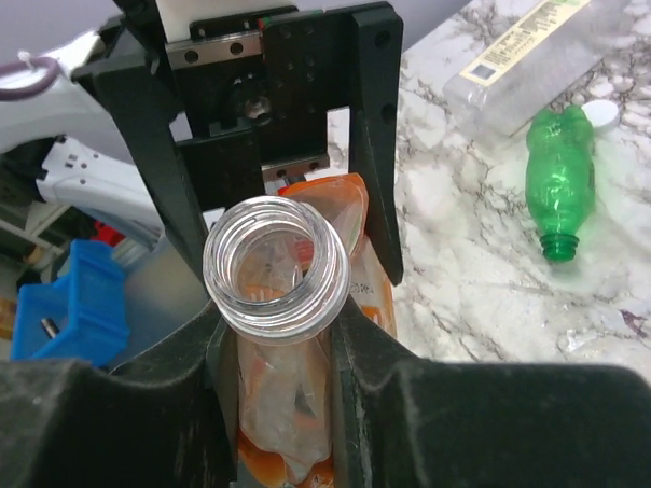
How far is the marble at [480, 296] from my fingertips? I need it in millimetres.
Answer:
344 millimetres
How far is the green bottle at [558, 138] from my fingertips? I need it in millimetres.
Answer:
378 millimetres
